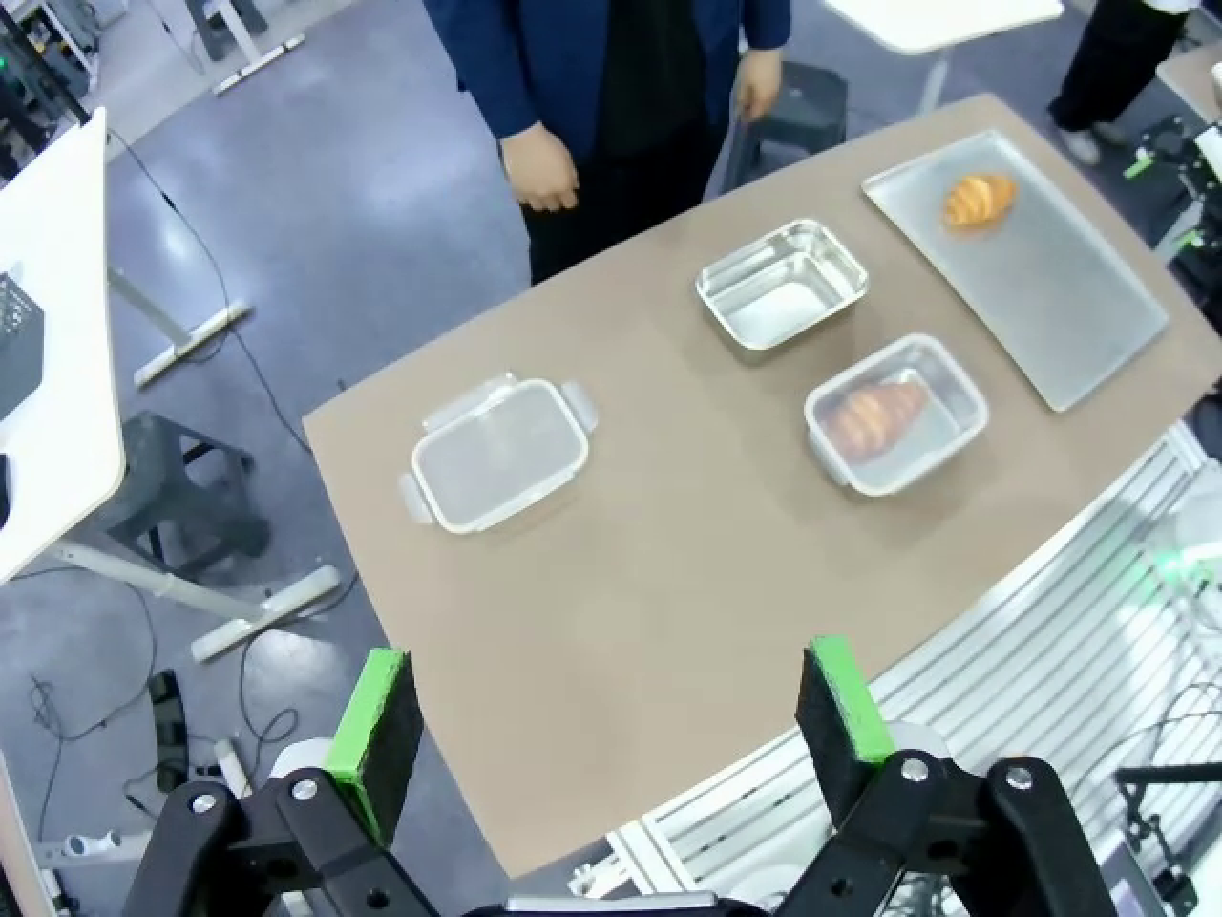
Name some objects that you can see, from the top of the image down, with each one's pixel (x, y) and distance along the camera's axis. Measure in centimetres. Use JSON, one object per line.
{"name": "gray plastic stool", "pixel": [810, 113], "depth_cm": 152.7}
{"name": "croissant", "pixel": [976, 201], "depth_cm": 79.7}
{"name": "metal container", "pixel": [789, 281], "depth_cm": 82.5}
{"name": "metal container", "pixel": [1053, 291], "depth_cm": 78.4}
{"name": "metal container", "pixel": [957, 411], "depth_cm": 71.7}
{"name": "croissant", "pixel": [871, 419], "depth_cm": 69.8}
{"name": "clear plastic container", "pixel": [506, 444], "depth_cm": 76.9}
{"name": "gray plastic stool", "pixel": [155, 490], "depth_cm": 130.1}
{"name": "clear plastic container", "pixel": [1184, 545], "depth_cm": 74.7}

